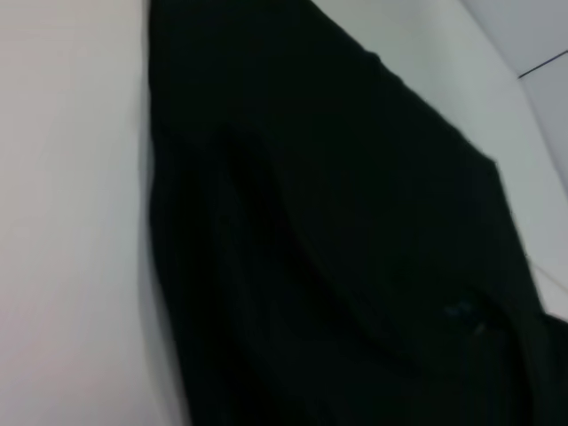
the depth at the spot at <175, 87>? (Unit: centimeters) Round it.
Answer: 27 centimeters
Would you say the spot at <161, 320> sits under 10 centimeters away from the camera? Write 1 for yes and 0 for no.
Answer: 0
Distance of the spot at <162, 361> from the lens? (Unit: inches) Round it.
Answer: 8 inches
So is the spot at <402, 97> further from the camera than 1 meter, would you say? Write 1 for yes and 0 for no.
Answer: 0
